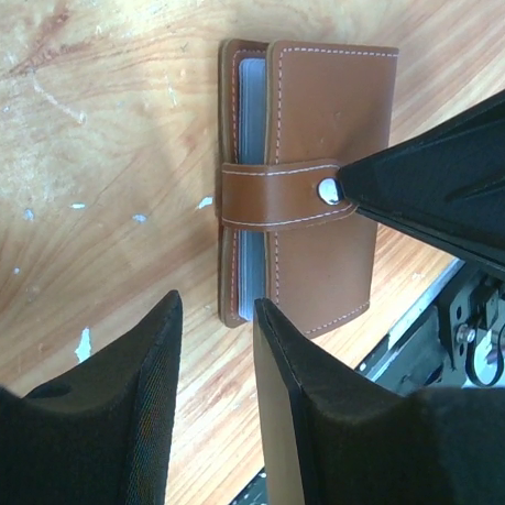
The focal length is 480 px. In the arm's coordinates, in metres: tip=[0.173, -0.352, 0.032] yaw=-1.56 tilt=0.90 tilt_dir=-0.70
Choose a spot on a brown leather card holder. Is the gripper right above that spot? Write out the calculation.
Brown leather card holder: at (330, 79)
Where the gripper would land: (174, 285)
Error right in the image ≈ 0.044 m
Error up in the image ≈ 0.071 m
Image right, in the arm's axes = (cos(yaw), sin(yaw)) = (cos(-1.56), sin(-1.56)) = (0.011, -1.000)
Image up, in the arm's axes = (-sin(yaw), cos(yaw)) = (1.000, 0.011)
Move = error right × image right + error up × image up = 0.044 × (0.011, -1.000) + 0.071 × (1.000, 0.011) = (0.071, -0.043) m
New position = tip + move = (0.173, -0.352) + (0.071, -0.043) = (0.244, -0.395) m
Length of the move = √(0.071² + (-0.043)²) = 0.083 m
Lined up (within 0.02 m)? 0.083 ≥ 0.02, so no
